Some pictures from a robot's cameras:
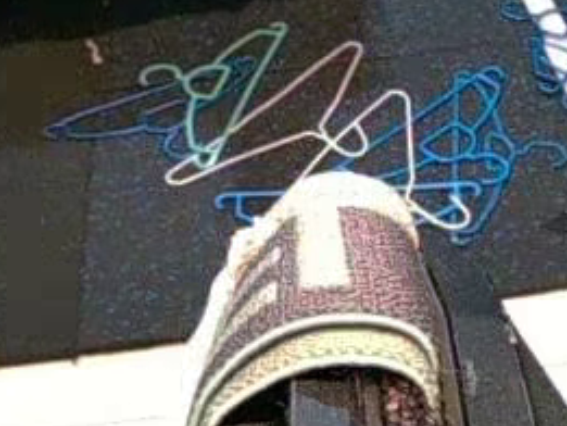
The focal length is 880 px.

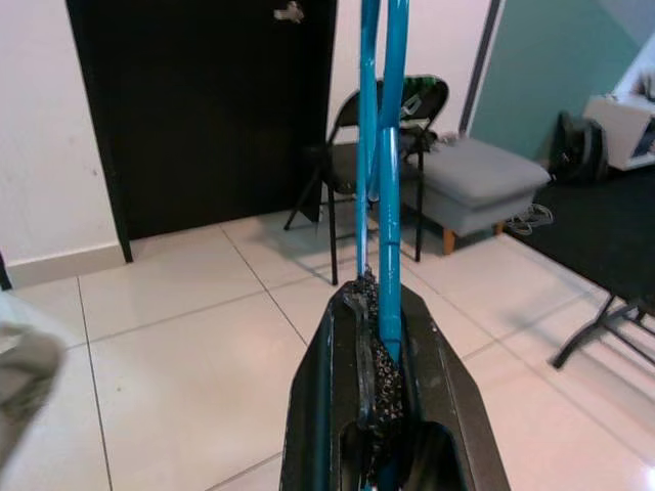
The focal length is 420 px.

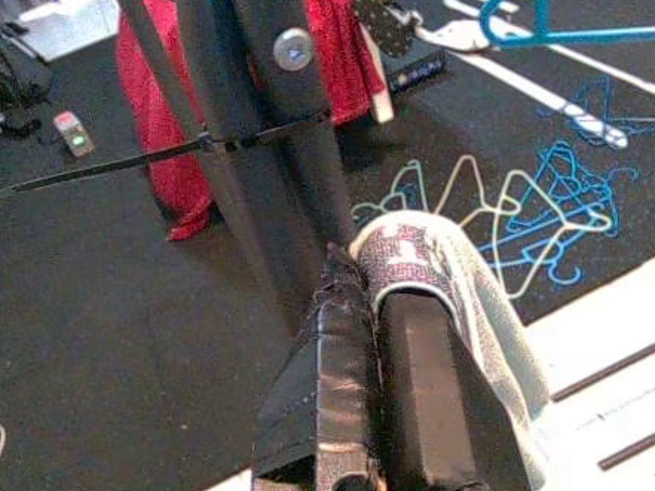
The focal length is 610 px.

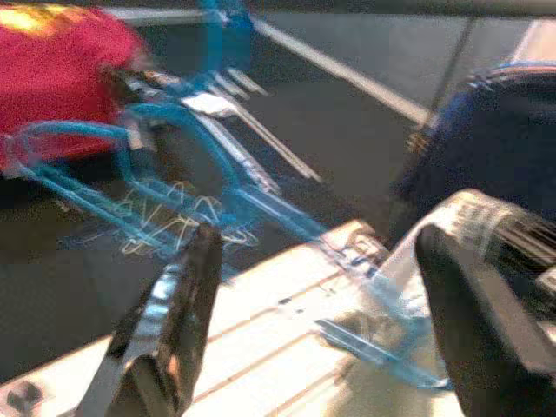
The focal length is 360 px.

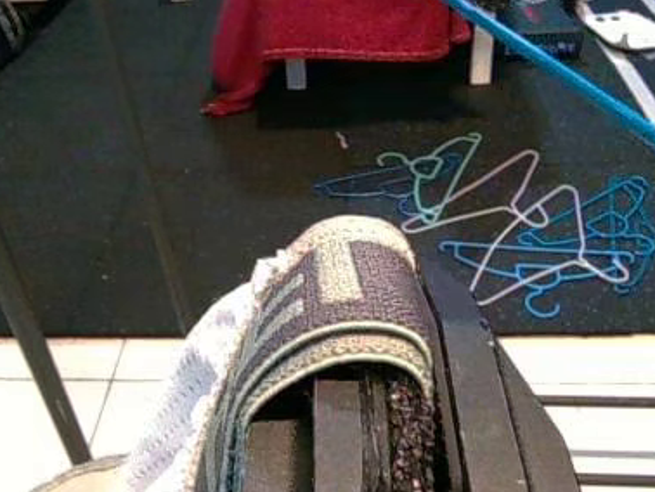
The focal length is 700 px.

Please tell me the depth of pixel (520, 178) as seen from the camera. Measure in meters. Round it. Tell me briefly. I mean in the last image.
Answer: 1.38 meters from the camera.
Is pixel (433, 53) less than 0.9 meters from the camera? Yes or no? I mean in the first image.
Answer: No
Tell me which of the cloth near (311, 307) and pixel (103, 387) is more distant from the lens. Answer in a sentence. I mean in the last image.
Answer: Pixel (103, 387), it's more distant.
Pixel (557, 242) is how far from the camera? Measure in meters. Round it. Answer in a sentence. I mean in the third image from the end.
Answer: It's roughly 1.18 meters from the lens.
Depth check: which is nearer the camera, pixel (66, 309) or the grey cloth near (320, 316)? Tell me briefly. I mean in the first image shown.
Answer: The grey cloth near (320, 316), it seems.
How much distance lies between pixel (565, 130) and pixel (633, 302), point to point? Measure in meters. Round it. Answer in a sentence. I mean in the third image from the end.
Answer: The distance is about 0.54 meters.
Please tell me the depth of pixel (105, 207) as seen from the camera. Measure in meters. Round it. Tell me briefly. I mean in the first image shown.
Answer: Roughly 1.11 meters from the viewpoint.
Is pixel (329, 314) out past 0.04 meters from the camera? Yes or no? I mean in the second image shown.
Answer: Yes
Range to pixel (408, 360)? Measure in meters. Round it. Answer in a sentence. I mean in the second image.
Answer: It's about 0.07 meters away.
